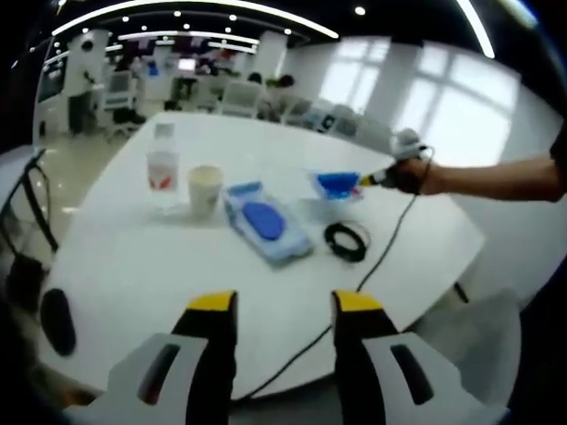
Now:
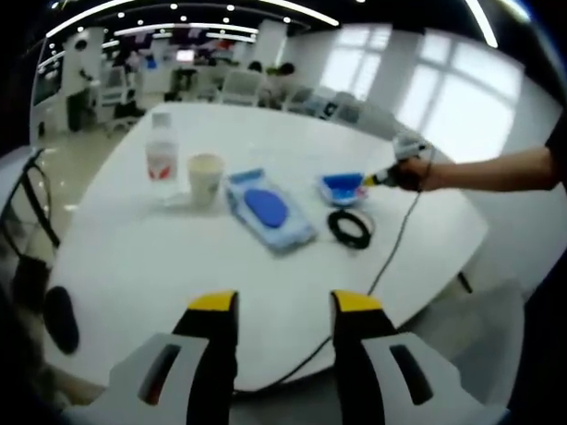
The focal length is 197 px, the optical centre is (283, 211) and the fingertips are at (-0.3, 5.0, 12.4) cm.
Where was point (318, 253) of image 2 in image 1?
[314, 265]
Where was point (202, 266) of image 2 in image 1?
[201, 275]
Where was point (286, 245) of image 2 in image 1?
[283, 257]
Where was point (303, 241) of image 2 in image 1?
[300, 254]
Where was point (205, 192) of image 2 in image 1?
[204, 204]
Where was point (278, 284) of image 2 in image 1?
[275, 294]
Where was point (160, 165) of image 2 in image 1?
[160, 175]
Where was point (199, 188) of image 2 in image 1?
[198, 199]
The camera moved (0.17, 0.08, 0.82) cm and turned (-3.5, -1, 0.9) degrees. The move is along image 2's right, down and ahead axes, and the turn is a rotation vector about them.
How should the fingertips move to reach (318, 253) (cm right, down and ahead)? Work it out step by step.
In image 1: (314, 265)
Lens distortion: small
Without the rotation = (314, 265) rotated by (3.5, 1, -0.9) degrees = (318, 252)
Disparity in y = 252 - 253 = -1 px, too small to triangulate
Estimated depth: about 34.0 cm
Right of the camera: about 6.1 cm
Down from the camera: about 7.5 cm
From the fingertips = (right, down, depth) - fingertips = (6.1, 7.5, 34.0) - (-0.3, 5.0, 12.4) = (6.4, 2.5, 21.6) cm
Between the fingers? no
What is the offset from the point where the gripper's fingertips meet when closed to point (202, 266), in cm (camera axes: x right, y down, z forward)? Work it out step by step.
In image 1: (201, 275)
Lens distortion: small
Without the rotation = (201, 275) rotated by (3.5, 1, -0.9) degrees = (207, 263)
Disparity in x = 207 - 202 = 5 px, too small to triangulate
Estimated depth: about 26.1 cm
Right of the camera: about -11.8 cm
Down from the camera: about 8.1 cm
From the fingertips = (right, down, depth) - fingertips = (-11.8, 8.1, 26.1) - (-0.3, 5.0, 12.4) = (-11.5, 3.1, 13.7) cm
Between the fingers? no
